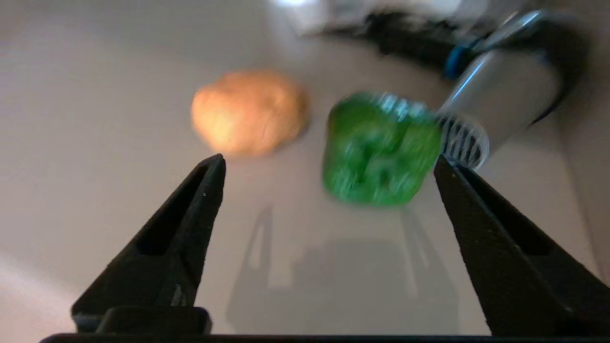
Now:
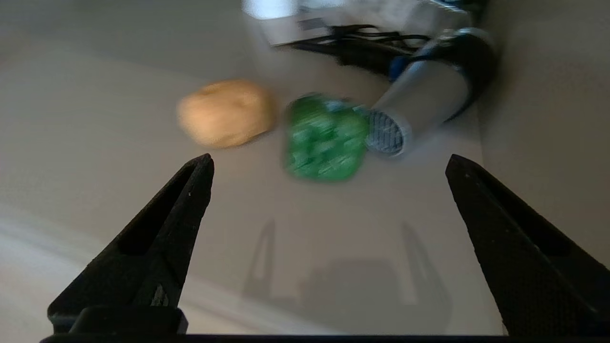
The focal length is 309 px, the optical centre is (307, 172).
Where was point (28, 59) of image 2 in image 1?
[18, 44]
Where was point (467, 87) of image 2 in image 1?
[555, 84]
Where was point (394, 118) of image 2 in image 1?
[469, 124]
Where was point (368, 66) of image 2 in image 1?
[414, 60]
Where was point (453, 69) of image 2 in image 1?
[537, 61]
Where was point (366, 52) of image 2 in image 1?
[412, 43]
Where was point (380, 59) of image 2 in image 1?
[430, 51]
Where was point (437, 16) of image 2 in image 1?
[494, 3]
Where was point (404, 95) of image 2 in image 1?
[478, 94]
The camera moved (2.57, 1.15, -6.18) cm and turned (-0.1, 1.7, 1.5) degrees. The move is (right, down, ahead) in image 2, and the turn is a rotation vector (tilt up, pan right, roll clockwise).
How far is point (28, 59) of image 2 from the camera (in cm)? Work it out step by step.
Match in image 1: (18, 44)
Lens distortion: small
Corrected for the turn = (18, 44) rotated by (0.1, -1.7, -1.5) degrees = (-3, 48)
Disparity in x = -3 − 28 = -31 px
Pixels from centre = -3 − 307 = -310 px
Depth = (focal length × move right − pixels from centre × move ahead) / disparity = (309 × 2.57 − (-310) × (-6.18)) / (-31) = (794.13 − 1915.8) / (-31) = -1121.67 / (-31) = 36.2 cm
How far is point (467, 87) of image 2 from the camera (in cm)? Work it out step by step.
Match in image 1: (555, 84)
Lens distortion: small
Corrected for the turn = (555, 84) rotated by (0.1, -1.7, -1.5) degrees = (538, 79)
Disparity in x = 538 − 467 = 71 px
Pixels from centre = 538 − 307 = 231 px
Depth = (focal length × move right − pixels from centre × move ahead) / disparity = (309 × 2.57 − 231 × (-6.18)) / 71 = (794.13 − (-1427.58)) / 71 = 2221.71 / 71 = 31.3 cm
